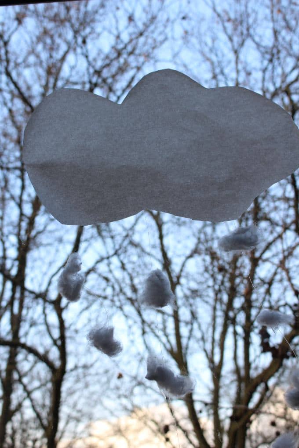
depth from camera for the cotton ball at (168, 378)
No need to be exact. 58 cm
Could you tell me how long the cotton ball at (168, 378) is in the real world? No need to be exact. 5 cm
